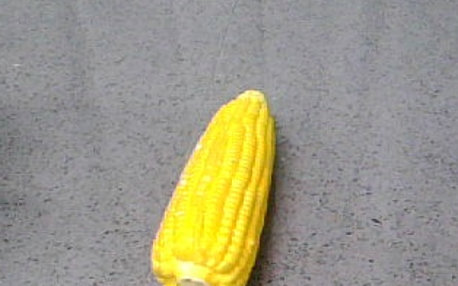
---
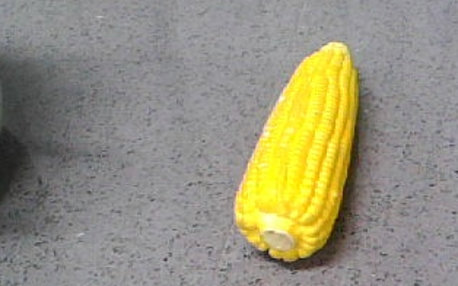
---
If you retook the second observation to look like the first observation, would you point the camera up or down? Up
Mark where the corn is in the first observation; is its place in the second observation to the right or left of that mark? Right
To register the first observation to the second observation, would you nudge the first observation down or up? Up
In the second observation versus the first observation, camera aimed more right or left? Left
